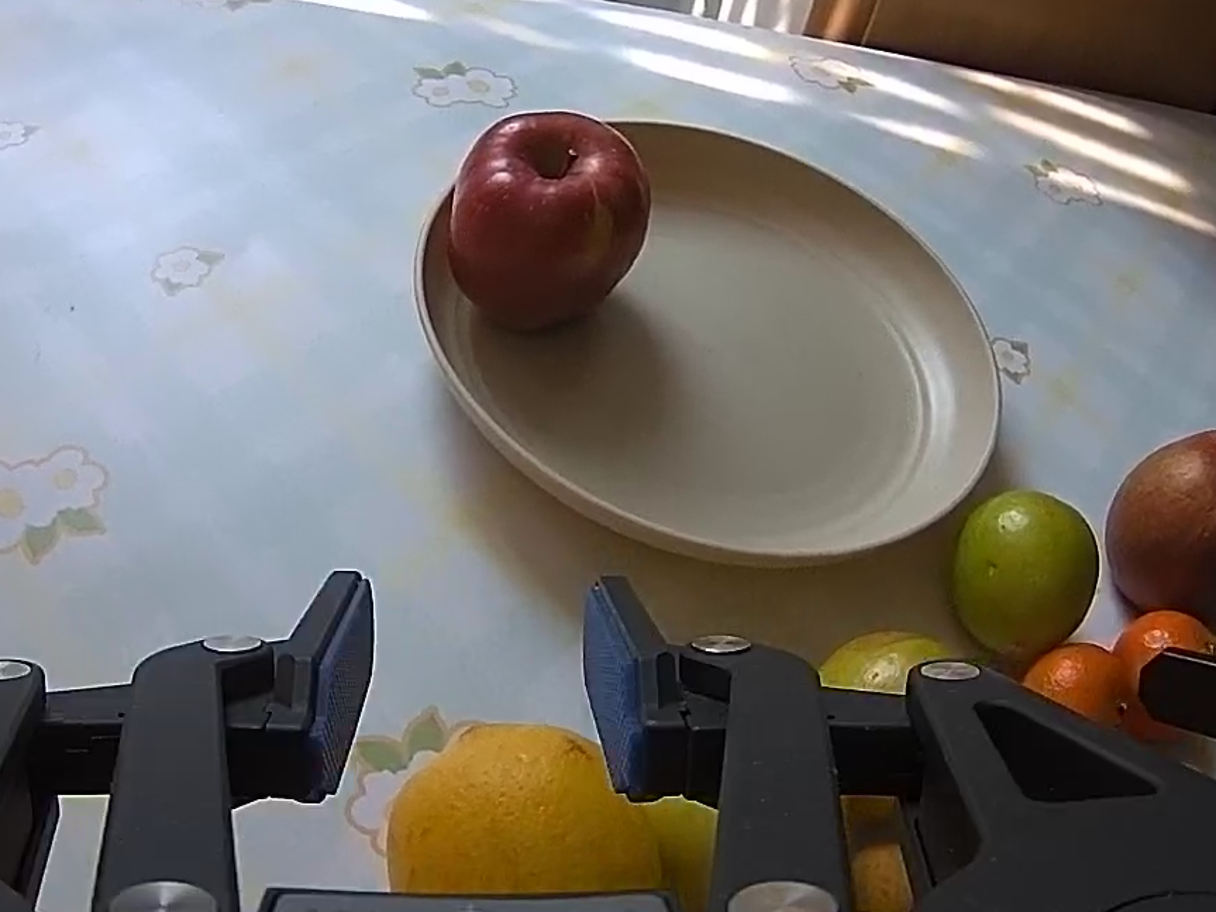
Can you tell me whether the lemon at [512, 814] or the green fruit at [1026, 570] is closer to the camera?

the lemon

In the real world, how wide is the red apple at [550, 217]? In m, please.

0.059 metres

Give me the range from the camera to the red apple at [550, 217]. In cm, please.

30.4 centimetres

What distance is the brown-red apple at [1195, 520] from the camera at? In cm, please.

26.4 centimetres

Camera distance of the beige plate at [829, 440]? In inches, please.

12.8 inches

